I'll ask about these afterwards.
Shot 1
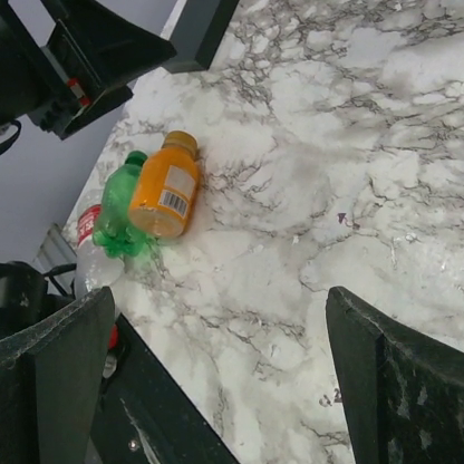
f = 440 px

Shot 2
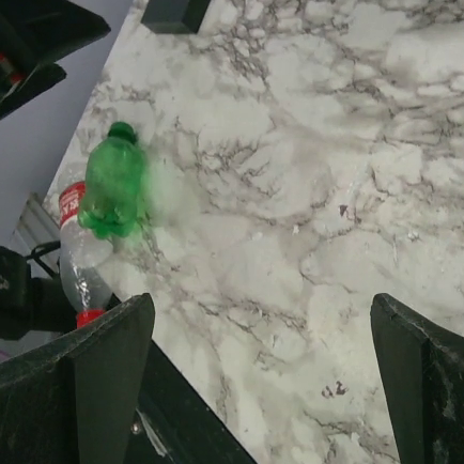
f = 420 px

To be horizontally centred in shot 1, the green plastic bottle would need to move right.
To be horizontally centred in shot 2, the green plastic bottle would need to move right.
